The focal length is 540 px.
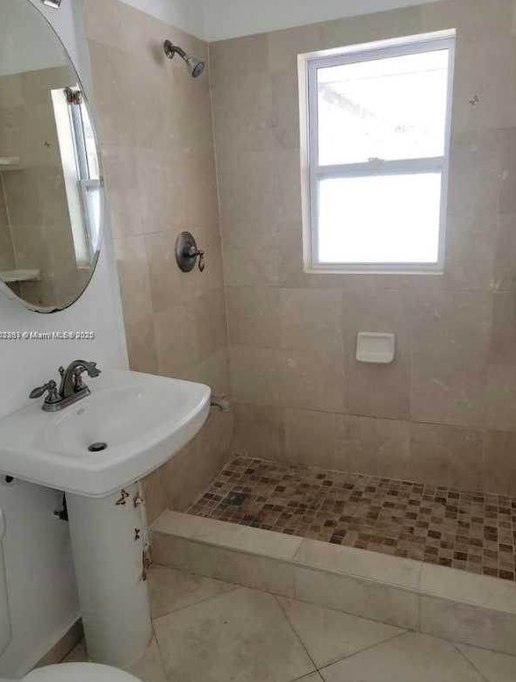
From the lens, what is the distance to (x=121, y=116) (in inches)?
75.0

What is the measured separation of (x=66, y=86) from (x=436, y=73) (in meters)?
1.46

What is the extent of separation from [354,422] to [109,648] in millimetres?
1410

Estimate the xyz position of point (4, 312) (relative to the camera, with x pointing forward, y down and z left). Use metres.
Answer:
(1.52, -0.08, 0.71)

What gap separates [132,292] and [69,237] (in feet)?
1.16

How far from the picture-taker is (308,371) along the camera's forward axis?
264 cm

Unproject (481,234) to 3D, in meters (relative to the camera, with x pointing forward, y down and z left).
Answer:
(2.18, -0.43, -0.90)

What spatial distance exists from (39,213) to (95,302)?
0.36m

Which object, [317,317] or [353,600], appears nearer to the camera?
[353,600]

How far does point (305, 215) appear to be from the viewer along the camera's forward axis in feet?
8.16

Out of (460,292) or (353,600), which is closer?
(353,600)

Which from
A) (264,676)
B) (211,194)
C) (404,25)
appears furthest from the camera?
(211,194)

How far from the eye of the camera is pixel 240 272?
2.64 m

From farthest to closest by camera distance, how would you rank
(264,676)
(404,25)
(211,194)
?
(211,194) > (404,25) > (264,676)

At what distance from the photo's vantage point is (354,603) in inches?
75.9

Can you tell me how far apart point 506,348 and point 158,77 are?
1769 millimetres

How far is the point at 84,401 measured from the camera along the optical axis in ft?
5.47

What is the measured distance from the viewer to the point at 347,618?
6.32 ft

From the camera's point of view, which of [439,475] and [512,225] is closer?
[512,225]

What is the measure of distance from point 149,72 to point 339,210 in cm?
100

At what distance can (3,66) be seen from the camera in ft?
4.82

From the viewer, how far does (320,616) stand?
76.4 inches

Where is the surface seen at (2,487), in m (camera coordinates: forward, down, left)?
(1.57, 0.42, 0.73)
